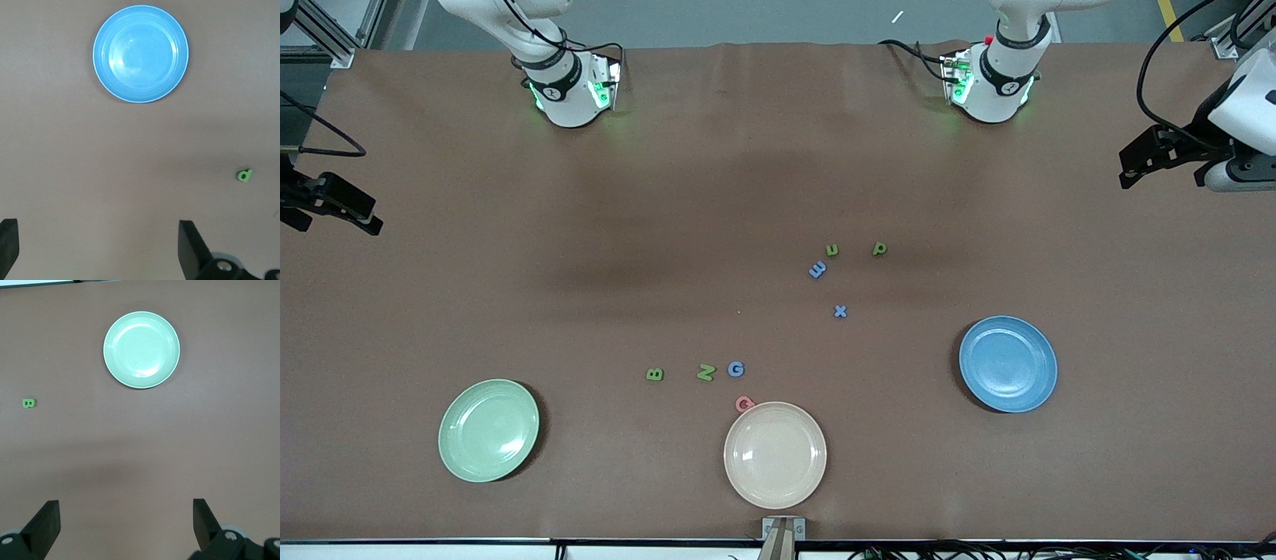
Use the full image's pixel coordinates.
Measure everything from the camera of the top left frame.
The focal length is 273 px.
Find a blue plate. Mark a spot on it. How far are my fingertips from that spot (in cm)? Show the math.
Where the fingertips would meet: pixel (98, 235), depth ≈ 16.4 cm
Blue plate: pixel (141, 53), depth ≈ 58.4 cm
Forward = object depth - fingertip depth = 58.4 - 16.4 = 42.0 cm
Right of the fingertips ≈ 6.7 cm
Down from the fingertips ≈ -23.2 cm
Straight-line distance = sqrt(forward^2 + right^2 + down^2) = sqrt(42.0^2 + 6.7^2 + (-23.2)^2) = 48.4 cm
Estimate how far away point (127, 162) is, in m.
0.63
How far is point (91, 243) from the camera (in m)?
0.67
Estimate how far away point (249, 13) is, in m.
0.56
